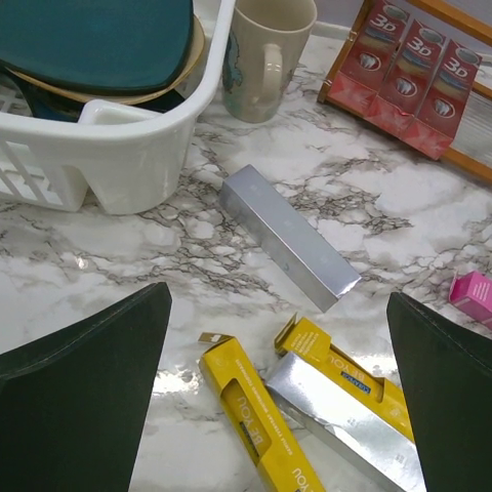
### How broad is the red carton @ (431, 132)? Tell me briefly.
Just about 5.3 centimetres.

### Could you tell me the width of the silver box @ (305, 256)? Tell me briefly.
Approximately 5.3 centimetres.

### Estimate how far from the lens the yellow toothpaste @ (285, 470) is. Tell me briefly.
Close to 31.8 centimetres.

### Depth-wise, which is further back, the silver box @ (305, 256) or the red carton @ (431, 132)? Answer in a sentence.
It would be the red carton.

### How long is the silver box @ (305, 256)? Tell me briefly.
Best guess, 16.5 centimetres.

